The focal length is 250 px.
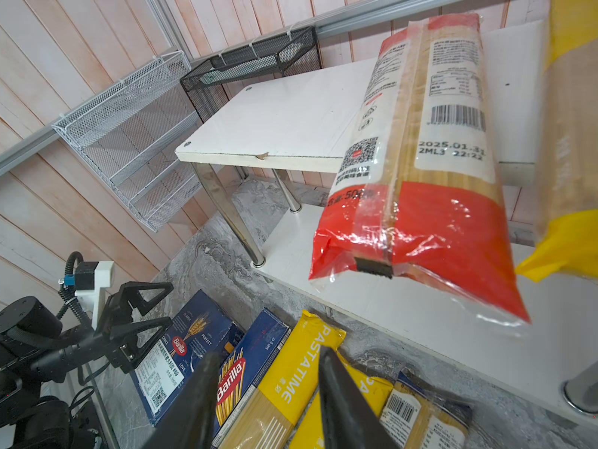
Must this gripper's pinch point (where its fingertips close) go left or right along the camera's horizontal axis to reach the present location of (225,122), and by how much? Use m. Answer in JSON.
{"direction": "left", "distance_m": 0.098}

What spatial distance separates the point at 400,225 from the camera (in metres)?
0.119

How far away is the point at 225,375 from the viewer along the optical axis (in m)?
0.433

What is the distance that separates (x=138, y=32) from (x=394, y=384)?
0.923 m

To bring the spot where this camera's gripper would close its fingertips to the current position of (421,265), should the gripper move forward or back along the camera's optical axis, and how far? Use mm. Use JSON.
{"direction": "forward", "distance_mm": 21}

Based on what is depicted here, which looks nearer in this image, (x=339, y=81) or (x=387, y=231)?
(x=387, y=231)

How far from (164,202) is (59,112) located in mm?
306

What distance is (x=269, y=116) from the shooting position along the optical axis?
320 millimetres

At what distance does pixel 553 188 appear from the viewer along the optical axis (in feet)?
0.415

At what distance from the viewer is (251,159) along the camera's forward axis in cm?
27.0

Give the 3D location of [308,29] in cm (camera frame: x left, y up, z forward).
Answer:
(-1.4, 32.0, 44.0)

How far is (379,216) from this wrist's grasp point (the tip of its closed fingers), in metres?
0.080

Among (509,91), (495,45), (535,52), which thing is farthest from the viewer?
(495,45)

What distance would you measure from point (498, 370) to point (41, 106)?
0.926 m

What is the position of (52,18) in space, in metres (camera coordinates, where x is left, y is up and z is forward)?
(0.541, 0.427, 0.471)

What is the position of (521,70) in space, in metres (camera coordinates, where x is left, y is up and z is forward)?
(-0.165, 0.109, 0.214)

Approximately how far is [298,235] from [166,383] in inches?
14.29

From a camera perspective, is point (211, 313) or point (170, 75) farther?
point (170, 75)

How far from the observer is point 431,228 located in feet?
0.378

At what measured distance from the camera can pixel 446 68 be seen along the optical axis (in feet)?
0.630

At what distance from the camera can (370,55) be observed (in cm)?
48.3

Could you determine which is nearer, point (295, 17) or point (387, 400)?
point (387, 400)

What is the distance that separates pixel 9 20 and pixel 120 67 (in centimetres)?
20.7

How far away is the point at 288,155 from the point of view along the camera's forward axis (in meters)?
0.241

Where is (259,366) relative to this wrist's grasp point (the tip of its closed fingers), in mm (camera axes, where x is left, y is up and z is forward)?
(57, -182, 340)

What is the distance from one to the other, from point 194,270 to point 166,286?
0.840 ft

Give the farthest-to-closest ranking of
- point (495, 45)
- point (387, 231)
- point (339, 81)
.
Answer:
point (339, 81) > point (495, 45) > point (387, 231)
